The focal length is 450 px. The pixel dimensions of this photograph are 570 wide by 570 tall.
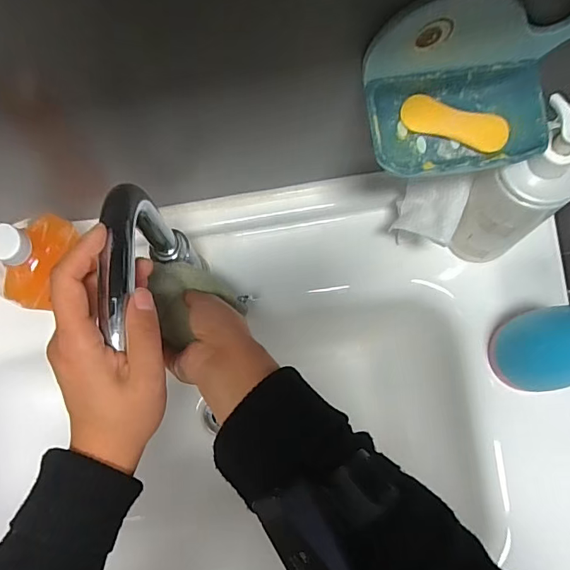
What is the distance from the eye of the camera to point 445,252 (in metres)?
0.531

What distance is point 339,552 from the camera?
228mm

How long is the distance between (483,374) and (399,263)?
0.507ft

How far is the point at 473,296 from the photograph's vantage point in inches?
20.47

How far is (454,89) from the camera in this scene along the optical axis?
399 mm

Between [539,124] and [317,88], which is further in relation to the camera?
[317,88]

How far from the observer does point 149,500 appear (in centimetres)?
46.5

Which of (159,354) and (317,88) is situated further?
(317,88)

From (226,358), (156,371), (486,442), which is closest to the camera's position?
(156,371)

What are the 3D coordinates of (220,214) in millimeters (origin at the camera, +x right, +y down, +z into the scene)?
(-74, -71, 526)

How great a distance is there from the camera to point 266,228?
1.724 feet

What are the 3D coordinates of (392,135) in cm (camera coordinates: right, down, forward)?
(8.0, -10.8, 38.9)

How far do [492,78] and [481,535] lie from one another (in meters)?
0.431

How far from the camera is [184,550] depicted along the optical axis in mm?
459

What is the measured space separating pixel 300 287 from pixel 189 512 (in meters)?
0.294

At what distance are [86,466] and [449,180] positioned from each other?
1.358 feet

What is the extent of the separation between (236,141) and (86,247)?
1.027ft

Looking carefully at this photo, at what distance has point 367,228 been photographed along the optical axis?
0.532 m

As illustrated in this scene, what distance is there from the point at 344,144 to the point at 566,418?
1.232ft

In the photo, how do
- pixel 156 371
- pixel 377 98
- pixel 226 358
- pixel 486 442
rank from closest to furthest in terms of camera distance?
pixel 156 371, pixel 226 358, pixel 377 98, pixel 486 442

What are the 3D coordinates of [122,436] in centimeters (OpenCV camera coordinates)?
(-9.9, 9.2, 25.2)

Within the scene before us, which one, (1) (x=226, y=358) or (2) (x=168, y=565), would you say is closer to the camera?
(1) (x=226, y=358)

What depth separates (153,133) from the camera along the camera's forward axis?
528 millimetres
